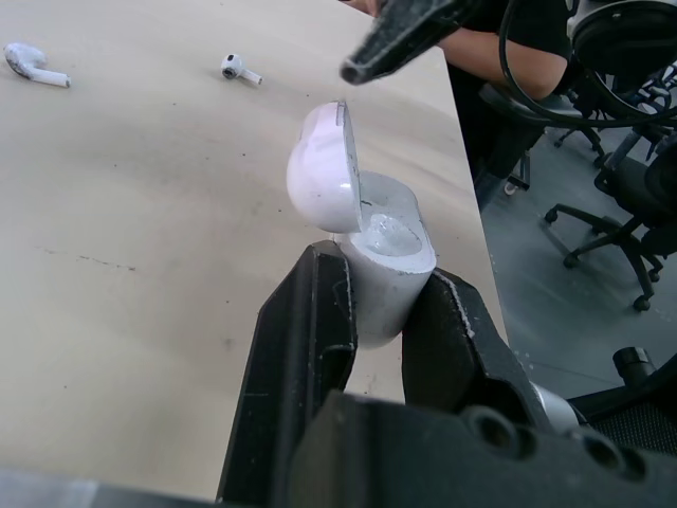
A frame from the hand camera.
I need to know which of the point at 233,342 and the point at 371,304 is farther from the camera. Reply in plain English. The point at 233,342 is deeper.
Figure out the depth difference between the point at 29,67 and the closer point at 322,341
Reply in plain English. by 144 mm
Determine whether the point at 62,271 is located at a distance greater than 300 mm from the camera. No
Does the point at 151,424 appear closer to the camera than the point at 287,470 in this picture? No
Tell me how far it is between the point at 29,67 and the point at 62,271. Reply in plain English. Close to 124 mm.
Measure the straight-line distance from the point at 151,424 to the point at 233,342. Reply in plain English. 36 mm
